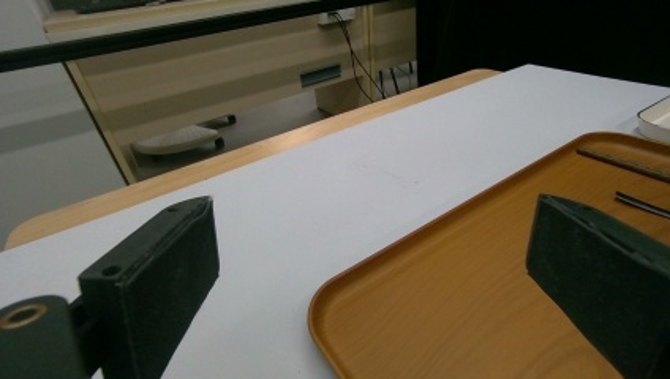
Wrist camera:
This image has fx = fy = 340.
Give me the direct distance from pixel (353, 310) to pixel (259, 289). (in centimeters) 6.9 cm.
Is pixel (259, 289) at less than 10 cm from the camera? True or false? False.
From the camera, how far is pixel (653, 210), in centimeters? 26.2 cm.
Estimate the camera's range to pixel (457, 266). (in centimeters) 23.9 cm.
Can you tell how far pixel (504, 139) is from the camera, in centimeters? 39.1 cm.
